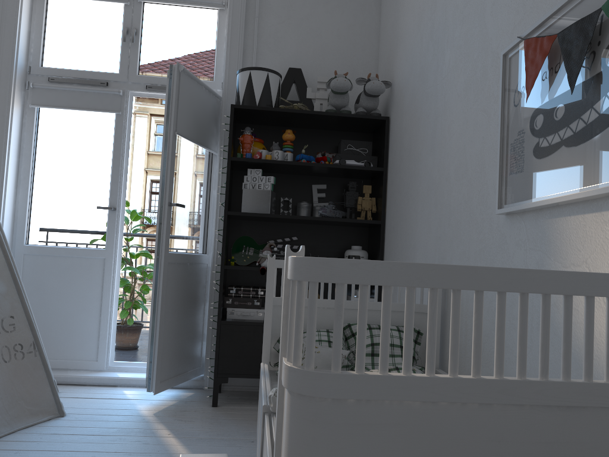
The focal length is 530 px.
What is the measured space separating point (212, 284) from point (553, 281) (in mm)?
2733

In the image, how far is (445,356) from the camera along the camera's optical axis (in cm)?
197

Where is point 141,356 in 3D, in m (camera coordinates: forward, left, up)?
(4.04, 1.25, -0.94)

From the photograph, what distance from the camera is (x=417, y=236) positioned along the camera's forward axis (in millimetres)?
2398

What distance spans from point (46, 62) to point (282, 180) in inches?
67.6

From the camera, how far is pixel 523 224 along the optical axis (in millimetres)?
1452

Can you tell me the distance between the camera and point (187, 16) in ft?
11.5

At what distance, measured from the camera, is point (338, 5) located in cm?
347

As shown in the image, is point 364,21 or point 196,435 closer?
point 196,435

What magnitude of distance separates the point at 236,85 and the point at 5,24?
1496 mm

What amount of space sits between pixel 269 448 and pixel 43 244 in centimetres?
278

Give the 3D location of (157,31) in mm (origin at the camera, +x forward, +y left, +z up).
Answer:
(3486, 969, 1332)

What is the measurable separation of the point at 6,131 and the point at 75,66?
0.61 metres

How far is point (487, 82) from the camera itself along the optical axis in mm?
1737

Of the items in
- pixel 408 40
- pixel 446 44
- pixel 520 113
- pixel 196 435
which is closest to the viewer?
pixel 520 113

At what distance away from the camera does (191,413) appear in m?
2.73

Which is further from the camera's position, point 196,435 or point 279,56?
point 279,56

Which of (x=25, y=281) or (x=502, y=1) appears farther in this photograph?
(x=25, y=281)

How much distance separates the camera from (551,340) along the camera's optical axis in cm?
128

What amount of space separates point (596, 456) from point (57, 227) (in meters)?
3.32

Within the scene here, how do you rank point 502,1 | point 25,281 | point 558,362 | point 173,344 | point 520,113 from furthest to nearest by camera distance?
point 25,281 → point 173,344 → point 502,1 → point 520,113 → point 558,362

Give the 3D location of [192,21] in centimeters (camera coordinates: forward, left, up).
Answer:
(351, 75, 141)

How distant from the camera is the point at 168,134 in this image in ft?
9.49
